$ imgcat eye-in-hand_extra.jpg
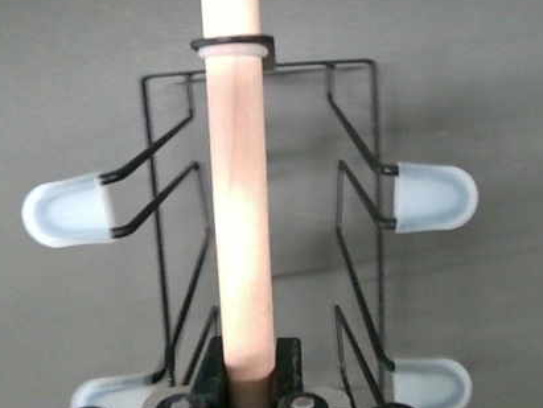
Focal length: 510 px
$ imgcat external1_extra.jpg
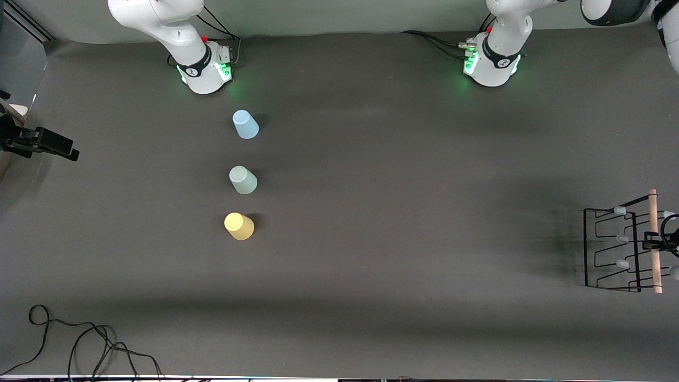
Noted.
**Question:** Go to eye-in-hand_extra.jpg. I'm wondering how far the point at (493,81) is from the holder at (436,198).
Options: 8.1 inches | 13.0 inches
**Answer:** 8.1 inches

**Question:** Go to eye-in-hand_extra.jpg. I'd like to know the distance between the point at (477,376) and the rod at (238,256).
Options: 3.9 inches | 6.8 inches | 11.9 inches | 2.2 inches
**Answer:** 11.9 inches

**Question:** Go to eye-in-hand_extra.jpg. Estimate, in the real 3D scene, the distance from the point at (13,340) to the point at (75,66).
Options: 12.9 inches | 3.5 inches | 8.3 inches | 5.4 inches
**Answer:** 8.3 inches

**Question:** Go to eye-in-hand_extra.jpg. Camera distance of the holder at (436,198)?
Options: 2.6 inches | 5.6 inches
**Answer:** 5.6 inches

